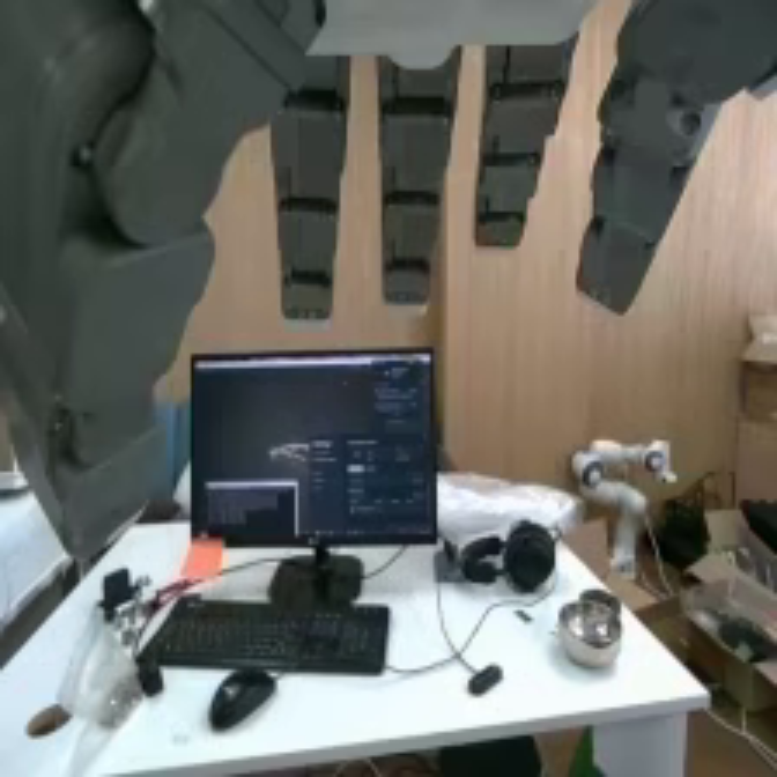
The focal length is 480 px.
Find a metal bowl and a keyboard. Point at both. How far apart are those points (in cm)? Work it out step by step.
Metal bowl: pixel (587, 633), depth ≈ 84.2 cm
Keyboard: pixel (199, 633), depth ≈ 89.7 cm
Offset across the image ≈ 71.5 cm
Depth offset = 89.7 − 84.2 = 5.5 cm
Distance = √(offset across the image² + depth offset²) = √(71.5² + 5.5²) = 71.7 cm
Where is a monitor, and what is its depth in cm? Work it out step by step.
Position in the image: (289, 449)
Edges: (192, 449), (435, 449)
Span in pixels = 435 − 192 = 243 px
True span ≈ 53.4 cm
Distance = focal length × true span / span in pixels = 480 × 53.4 / 243 = 105.5 cm
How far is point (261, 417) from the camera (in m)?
1.044
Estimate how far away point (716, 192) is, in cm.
284.6
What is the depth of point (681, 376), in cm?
292.8
